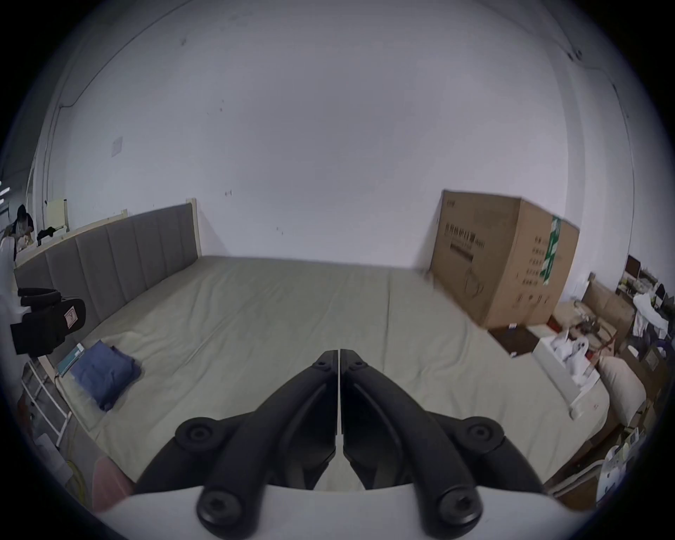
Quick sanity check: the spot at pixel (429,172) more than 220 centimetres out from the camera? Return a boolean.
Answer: false
